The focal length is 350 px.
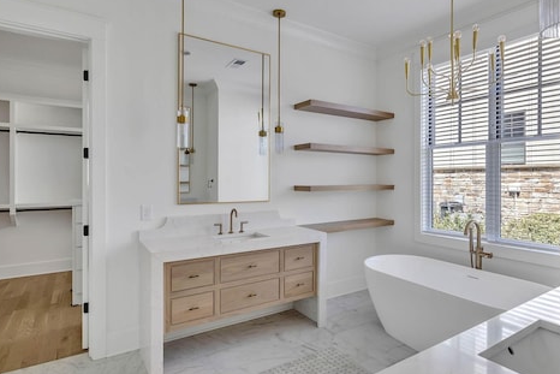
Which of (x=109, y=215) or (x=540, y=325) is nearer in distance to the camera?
(x=540, y=325)

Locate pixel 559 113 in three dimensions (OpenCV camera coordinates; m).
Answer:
(2.15, -0.56, 2.49)

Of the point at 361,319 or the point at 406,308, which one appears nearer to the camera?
the point at 406,308

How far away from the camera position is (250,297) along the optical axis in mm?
2751

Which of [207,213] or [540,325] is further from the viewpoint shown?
[207,213]

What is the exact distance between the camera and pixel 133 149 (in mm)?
2782

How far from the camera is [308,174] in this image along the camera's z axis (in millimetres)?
3642

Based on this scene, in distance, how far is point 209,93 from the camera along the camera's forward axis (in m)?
3.09

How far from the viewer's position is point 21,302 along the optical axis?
3.81 m

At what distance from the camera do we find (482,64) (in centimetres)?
306

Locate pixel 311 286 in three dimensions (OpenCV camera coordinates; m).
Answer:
(0.29, 0.88, 3.06)

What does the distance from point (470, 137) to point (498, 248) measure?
1047 mm

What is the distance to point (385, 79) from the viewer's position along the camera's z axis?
397 cm

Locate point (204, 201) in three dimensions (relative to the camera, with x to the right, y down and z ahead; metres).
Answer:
(-0.64, 0.12, 3.08)

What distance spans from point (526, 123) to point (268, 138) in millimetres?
2246

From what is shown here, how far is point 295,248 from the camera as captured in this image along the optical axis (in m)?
2.97

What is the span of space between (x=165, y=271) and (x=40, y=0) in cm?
201

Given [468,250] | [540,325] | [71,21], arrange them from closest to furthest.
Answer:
[540,325]
[71,21]
[468,250]

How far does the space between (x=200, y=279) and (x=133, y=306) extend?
66 cm

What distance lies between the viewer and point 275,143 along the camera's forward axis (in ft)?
10.9

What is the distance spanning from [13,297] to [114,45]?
3.00 meters

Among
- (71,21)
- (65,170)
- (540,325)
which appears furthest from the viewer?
(65,170)

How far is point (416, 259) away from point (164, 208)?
2.33 metres
